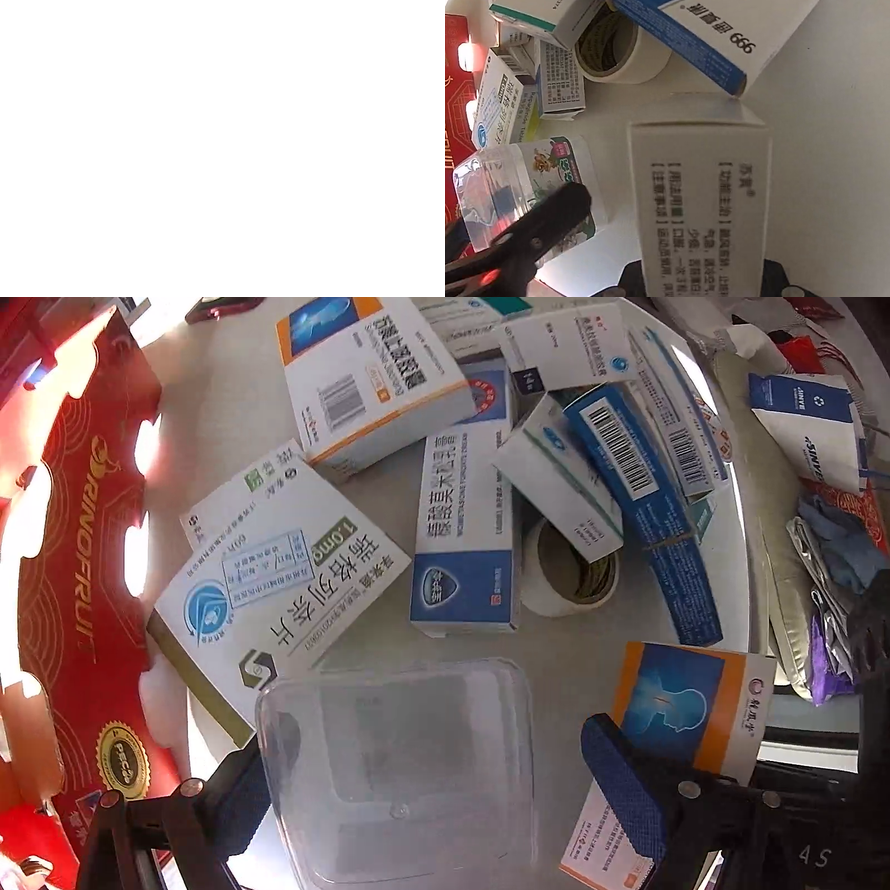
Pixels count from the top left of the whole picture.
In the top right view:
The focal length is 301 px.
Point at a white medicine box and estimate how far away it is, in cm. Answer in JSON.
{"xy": [699, 181], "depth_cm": 5.7}
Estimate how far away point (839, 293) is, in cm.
14.1
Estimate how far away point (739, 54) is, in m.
0.08
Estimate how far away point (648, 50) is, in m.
0.14
